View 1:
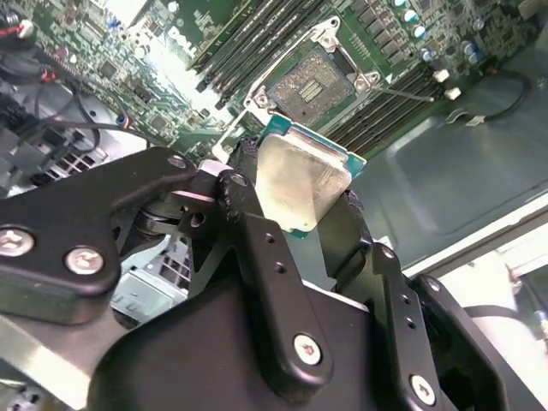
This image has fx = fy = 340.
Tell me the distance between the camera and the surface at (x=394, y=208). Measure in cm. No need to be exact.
27 centimeters.
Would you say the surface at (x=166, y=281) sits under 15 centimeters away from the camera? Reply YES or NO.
NO.
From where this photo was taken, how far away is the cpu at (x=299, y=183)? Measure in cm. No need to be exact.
15 centimeters.
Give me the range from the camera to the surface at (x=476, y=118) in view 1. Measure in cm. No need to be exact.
26 centimeters.
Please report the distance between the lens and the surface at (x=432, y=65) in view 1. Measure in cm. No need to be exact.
26 centimeters.
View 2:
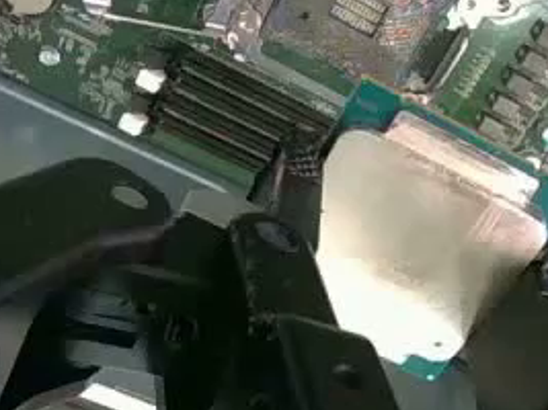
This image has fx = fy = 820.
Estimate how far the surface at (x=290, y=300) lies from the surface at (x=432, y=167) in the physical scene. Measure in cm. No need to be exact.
5 centimeters.
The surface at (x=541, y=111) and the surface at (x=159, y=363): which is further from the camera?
The surface at (x=541, y=111).
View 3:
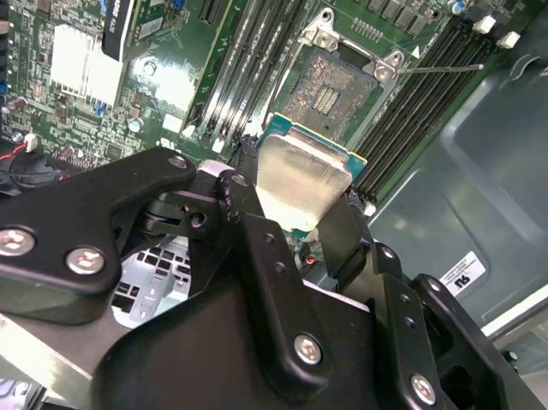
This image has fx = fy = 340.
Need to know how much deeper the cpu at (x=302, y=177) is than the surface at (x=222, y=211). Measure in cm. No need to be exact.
4 centimeters.
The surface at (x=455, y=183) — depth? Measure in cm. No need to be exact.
23 centimeters.
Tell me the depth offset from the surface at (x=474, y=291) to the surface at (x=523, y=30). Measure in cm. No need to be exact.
3 centimeters.
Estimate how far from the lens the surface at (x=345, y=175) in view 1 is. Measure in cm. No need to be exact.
14 centimeters.
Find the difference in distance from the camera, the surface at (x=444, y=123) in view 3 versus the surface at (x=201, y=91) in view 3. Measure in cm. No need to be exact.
3 centimeters.
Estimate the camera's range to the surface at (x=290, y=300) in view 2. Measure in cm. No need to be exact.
10 centimeters.
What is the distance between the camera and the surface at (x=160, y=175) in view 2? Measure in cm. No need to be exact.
34 centimeters.
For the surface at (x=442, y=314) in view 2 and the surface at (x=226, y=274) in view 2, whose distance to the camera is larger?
The surface at (x=442, y=314) in view 2.
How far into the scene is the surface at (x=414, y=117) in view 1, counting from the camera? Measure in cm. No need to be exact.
30 centimeters.
